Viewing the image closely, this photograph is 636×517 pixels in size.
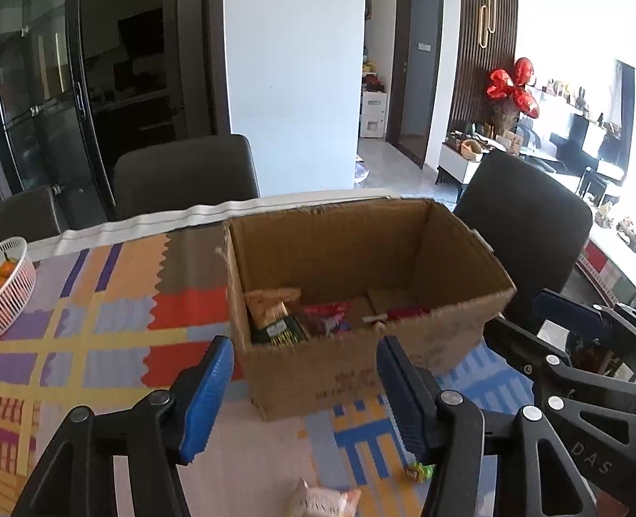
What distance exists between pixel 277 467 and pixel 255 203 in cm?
49.6

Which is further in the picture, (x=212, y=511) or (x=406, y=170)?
(x=406, y=170)

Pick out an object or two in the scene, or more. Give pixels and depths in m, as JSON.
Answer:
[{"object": "open cardboard box", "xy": [356, 381], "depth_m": 0.233}, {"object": "white packet", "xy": [323, 508], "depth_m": 0.177}]

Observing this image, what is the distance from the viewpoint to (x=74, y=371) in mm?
269

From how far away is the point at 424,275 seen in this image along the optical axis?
1.175 ft

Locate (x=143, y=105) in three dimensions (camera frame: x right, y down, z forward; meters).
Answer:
(-1.854, -1.673, 2.436)

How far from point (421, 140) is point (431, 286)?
10.925 feet

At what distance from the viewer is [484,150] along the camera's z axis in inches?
75.92

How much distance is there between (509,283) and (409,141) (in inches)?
137.91

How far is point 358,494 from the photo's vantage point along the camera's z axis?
0.667 feet

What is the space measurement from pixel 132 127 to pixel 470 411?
356.3cm

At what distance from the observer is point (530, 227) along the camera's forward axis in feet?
1.920

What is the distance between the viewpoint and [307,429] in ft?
0.849

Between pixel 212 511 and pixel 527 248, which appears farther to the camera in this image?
pixel 527 248

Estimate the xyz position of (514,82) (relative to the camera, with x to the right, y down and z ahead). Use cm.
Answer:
(177.2, -157.4, 182.4)

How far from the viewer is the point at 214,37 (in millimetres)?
884

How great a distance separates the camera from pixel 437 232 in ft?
1.042

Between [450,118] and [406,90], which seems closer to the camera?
[450,118]
